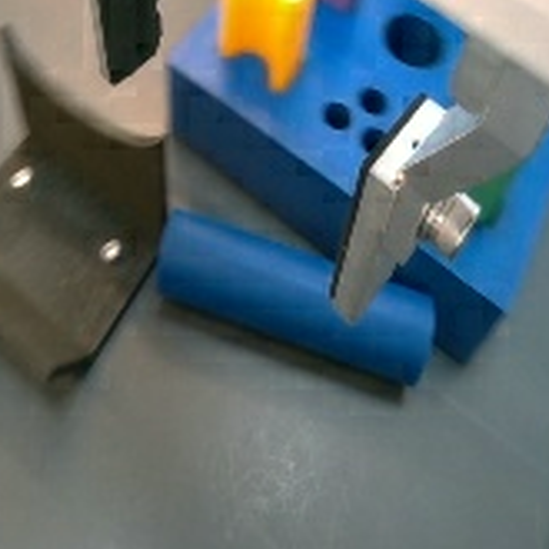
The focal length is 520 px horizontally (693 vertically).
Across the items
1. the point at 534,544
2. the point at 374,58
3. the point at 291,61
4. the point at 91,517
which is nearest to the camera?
the point at 91,517

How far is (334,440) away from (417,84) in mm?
182

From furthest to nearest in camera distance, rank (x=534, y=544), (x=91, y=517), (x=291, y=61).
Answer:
(x=291, y=61) → (x=534, y=544) → (x=91, y=517)

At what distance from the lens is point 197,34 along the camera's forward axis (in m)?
0.34

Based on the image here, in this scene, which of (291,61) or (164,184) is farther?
(291,61)

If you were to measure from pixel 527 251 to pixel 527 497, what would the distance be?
0.329ft

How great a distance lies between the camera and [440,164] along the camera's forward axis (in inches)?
4.14

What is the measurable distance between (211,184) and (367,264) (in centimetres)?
23.9

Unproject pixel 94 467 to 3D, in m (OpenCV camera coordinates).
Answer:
(-0.095, 0.077, 0.268)

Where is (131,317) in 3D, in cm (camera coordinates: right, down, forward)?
(-8.6, 2.0, 30.6)

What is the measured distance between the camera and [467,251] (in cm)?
30.0

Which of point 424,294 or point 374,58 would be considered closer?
point 424,294

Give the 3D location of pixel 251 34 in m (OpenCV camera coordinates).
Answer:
(-0.015, -0.117, 0.334)

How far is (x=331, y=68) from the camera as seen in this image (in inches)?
13.65

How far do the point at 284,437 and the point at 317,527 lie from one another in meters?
0.04

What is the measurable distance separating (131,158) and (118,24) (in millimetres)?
135

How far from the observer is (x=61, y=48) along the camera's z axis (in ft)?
1.28

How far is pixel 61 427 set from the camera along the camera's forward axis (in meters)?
0.27

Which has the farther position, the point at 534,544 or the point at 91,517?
the point at 534,544

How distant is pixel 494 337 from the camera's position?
0.34 meters

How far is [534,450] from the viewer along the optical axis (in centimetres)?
31.2

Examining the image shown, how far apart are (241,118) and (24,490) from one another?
202mm

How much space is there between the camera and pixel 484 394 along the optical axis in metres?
0.32
